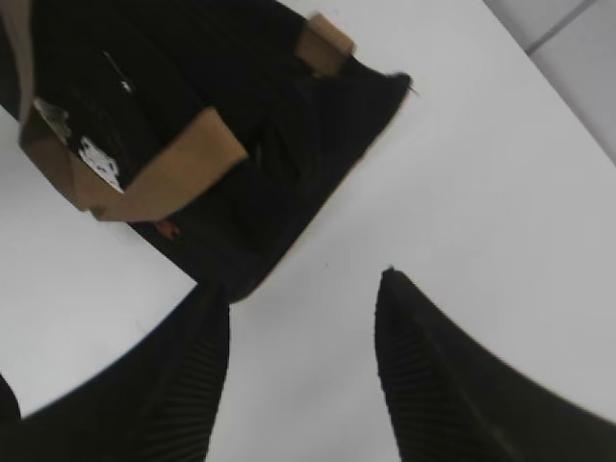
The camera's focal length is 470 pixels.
Estimate the distance from the camera to the point at column 402, row 384.
9.9 centimetres
Give me the range from the camera to the point at column 447, row 364.
7.9 centimetres
Compare the point at column 143, row 261 with the point at column 590, row 252: which one is closer to the camera?
The point at column 143, row 261
Range to the point at column 201, row 115?
21.5 centimetres
What distance separates the point at column 513, row 362 from the camera?
41.8 centimetres
